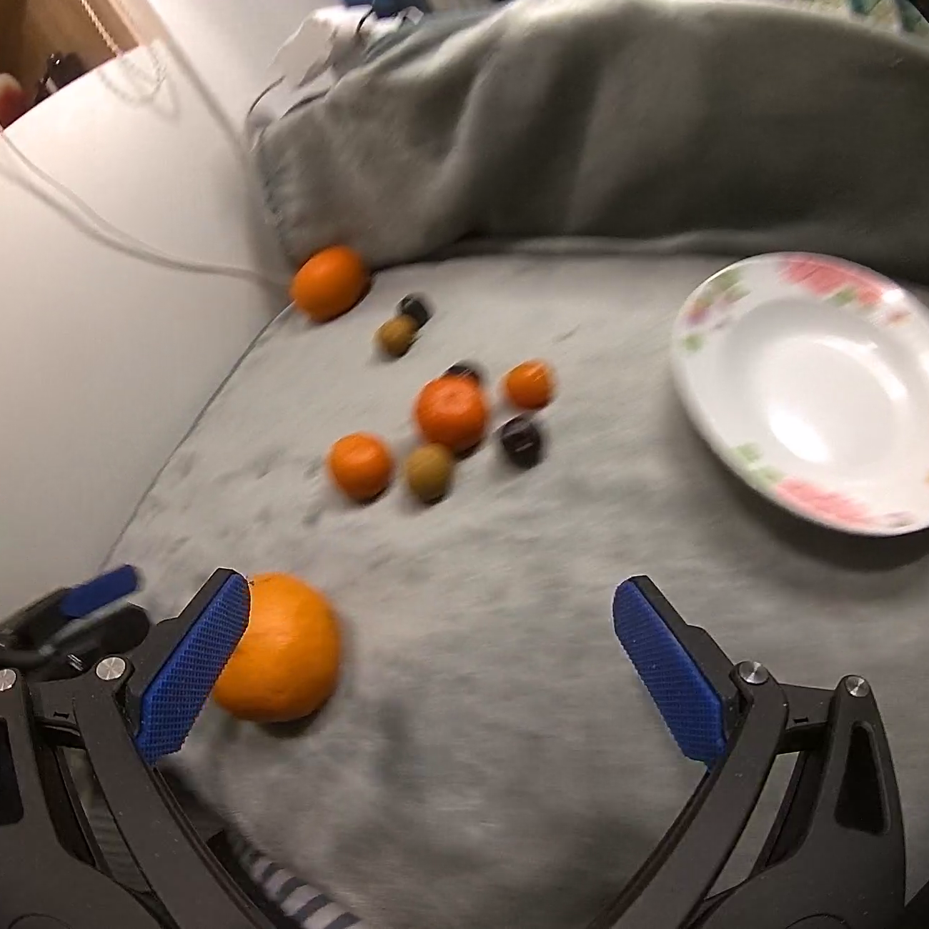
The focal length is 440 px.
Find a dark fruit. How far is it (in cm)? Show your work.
Position in the image: (522, 443)
Opposite edges: (511, 419), (534, 465)
Apparent span = √((534 − 511)² + (465 − 419)²) = 51 px
True span ≈ 2.5 cm
Distance from the camera = focal length × true span ÷ apparent span = 440 × 2.5 ÷ 51 = 21.6 cm
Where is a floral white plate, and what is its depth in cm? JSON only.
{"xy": [760, 343], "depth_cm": 18.2}
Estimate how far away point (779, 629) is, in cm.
11.3
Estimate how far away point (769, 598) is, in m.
0.122
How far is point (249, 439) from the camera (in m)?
0.337
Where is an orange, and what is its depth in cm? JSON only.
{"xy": [280, 672], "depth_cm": 14.9}
